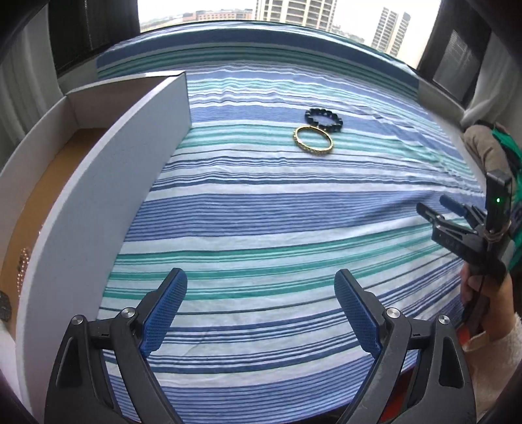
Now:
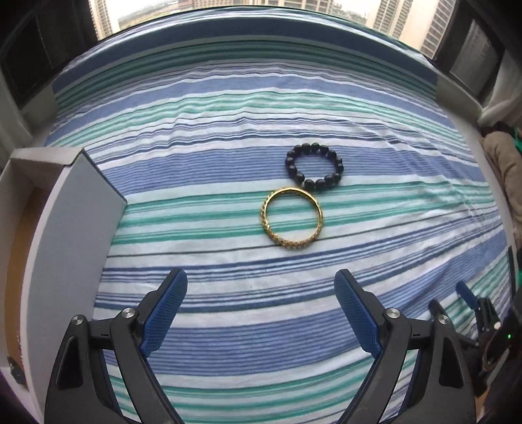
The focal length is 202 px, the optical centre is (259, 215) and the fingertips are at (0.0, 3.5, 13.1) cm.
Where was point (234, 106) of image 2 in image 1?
[265, 87]
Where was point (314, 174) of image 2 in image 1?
[324, 123]
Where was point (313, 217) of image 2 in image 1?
[327, 143]
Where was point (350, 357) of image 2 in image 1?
[371, 228]
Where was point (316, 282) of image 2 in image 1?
[335, 174]
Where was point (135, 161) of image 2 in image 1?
[195, 107]
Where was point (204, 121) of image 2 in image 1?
[245, 92]
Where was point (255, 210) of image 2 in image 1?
[289, 135]
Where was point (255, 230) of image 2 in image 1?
[290, 144]
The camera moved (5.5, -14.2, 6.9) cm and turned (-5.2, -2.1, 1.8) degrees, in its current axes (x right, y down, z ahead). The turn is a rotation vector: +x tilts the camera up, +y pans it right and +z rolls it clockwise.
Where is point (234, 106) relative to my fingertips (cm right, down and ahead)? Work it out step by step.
Same point in image 1: (265, 87)
Lens distortion: too large to triangulate
Estimated depth ≈ 27.6 cm
Right of the camera ≈ -3.8 cm
Down from the camera ≈ -16.7 cm
Offset = (right, down, depth) - fingertips = (-3.8, -16.7, 27.6) - (0.0, 3.5, 13.1) = (-3.8, -20.2, 14.5) cm
Between the fingers? no
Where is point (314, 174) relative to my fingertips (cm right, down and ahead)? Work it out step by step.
Same point in image 1: (324, 123)
Lens distortion: too large to triangulate
Estimated depth ≈ 22.2 cm
Right of the camera ≈ 6.4 cm
Down from the camera ≈ -4.7 cm
Offset = (right, down, depth) - fingertips = (6.4, -4.7, 22.2) - (0.0, 3.5, 13.1) = (6.4, -8.2, 9.1) cm
Between the fingers? no
